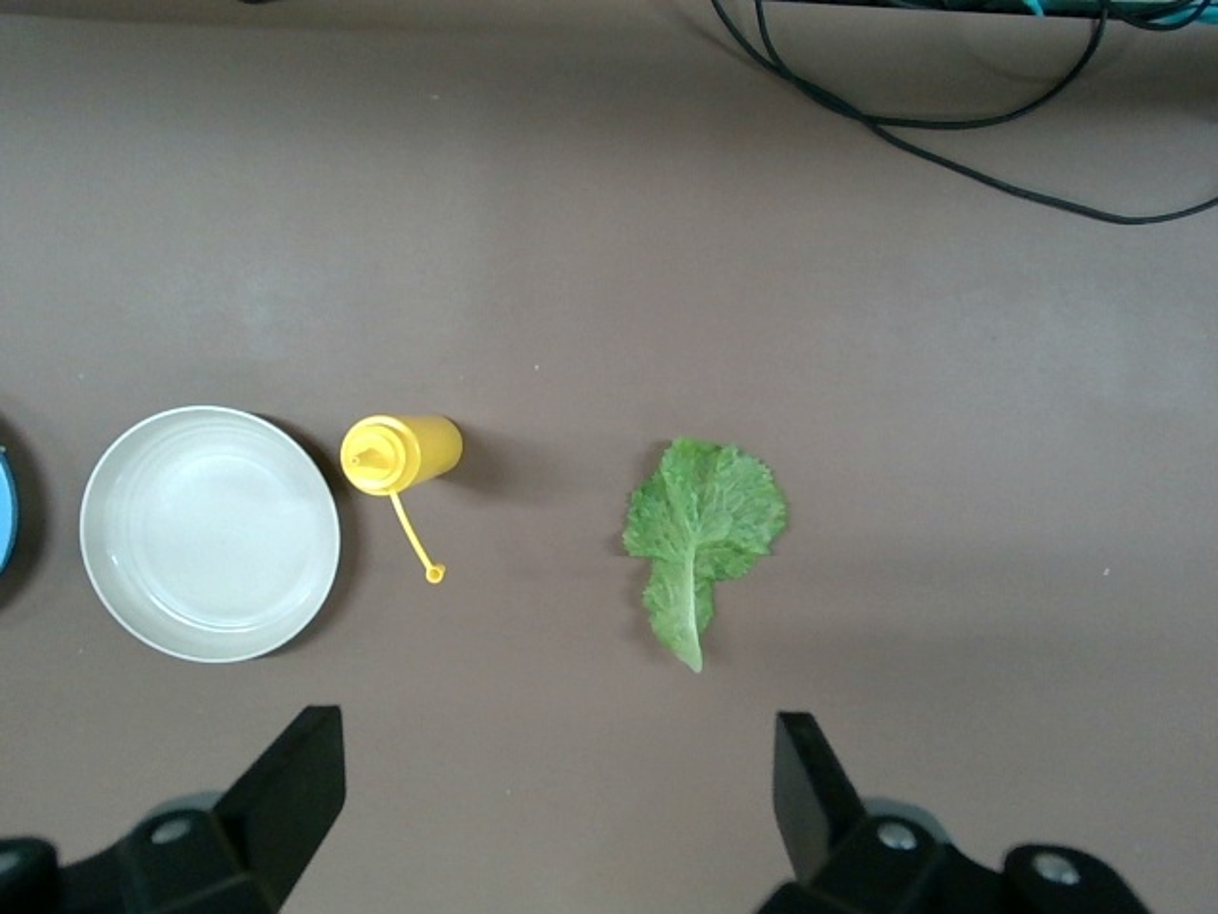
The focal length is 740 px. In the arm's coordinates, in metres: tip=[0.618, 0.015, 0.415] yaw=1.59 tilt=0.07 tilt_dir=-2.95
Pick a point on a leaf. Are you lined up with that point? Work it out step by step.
Leaf: pixel (708, 513)
Spot straight below the gripper: (601, 511)
Gap right in the image ≈ 0.082 m
Gap up in the image ≈ 0.000 m
Image right, in the arm's axes = (cos(yaw), sin(yaw)) = (cos(1.59), sin(1.59)) = (-0.019, 1.000)
Image up, in the arm's axes = (-sin(yaw), cos(yaw)) = (-1.000, -0.019)
Move = gap right × image right + gap up × image up = 0.082 × (-0.019, 1.000) + 0.000 × (-1.000, -0.019) = (-0.002, 0.082) m
Goal = tip + move = (0.618, 0.015) + (-0.002, 0.082) = (0.616, 0.097) m
Distance to move = √((-0.002)² + 0.082²) = 0.082 m
Lined up (within 0.02 m)? 0.082 ≥ 0.02, so no
